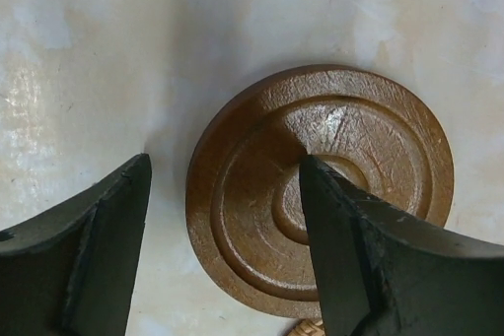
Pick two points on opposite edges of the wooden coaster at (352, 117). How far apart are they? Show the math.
True size ≈ 10.6 cm
Edges: (200, 262), (420, 101)
Size in the image = √((420 − 200)² + (262 − 101)²) = 273 px
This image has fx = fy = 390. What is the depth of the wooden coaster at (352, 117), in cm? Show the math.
Depth = focal length × true size / size in the image = 390 × 10.6 / 273 = 15.1 cm
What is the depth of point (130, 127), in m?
0.149
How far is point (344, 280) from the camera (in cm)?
9.4
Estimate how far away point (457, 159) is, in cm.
16.5
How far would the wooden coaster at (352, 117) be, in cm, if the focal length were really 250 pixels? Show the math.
Depth = focal length × true size / size in the image = 250 × 10.6 / 273 = 9.7 cm
